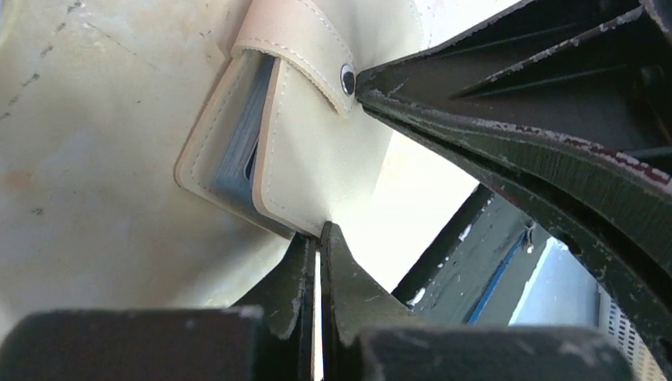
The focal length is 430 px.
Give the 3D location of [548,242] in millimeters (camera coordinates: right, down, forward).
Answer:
(209, 51, 431)

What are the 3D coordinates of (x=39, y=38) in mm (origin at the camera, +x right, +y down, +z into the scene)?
(-65, -33, 90)

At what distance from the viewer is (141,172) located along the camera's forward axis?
111 millimetres

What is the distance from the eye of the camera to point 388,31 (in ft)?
0.534

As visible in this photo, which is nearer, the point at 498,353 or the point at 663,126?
the point at 498,353

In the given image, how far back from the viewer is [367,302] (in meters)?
0.084

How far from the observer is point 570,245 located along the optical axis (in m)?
0.119

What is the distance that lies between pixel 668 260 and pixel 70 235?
130 mm

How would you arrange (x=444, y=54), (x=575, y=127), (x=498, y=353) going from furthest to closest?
(x=444, y=54), (x=575, y=127), (x=498, y=353)

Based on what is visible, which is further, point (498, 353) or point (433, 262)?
point (433, 262)

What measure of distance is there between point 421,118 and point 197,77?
6.6 centimetres

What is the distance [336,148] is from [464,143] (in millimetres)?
43

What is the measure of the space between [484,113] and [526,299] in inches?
12.78

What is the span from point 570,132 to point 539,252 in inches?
12.81

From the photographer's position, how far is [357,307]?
81 mm

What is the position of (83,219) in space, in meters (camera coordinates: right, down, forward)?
(-0.061, 0.007, 0.102)

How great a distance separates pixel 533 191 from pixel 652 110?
0.033 metres

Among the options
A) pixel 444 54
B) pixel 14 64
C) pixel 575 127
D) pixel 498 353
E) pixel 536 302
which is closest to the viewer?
pixel 498 353

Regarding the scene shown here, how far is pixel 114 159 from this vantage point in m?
0.106

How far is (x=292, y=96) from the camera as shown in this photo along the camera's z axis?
0.123 metres

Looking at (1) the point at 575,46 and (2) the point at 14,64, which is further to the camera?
(1) the point at 575,46

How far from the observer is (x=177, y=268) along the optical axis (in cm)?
12.3

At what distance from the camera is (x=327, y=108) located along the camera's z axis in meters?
0.138
